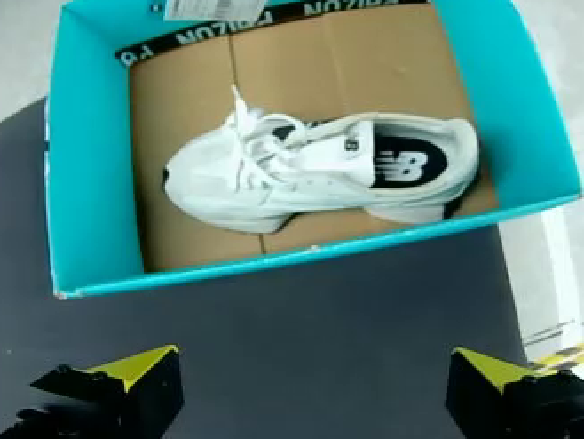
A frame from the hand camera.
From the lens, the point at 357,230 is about three hundred seventy-two millimetres away.
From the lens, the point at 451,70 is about three hundred seventy-five millimetres away.
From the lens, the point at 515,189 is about three hundred eight millimetres away.
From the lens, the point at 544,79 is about two hundred twenty-two millimetres away.
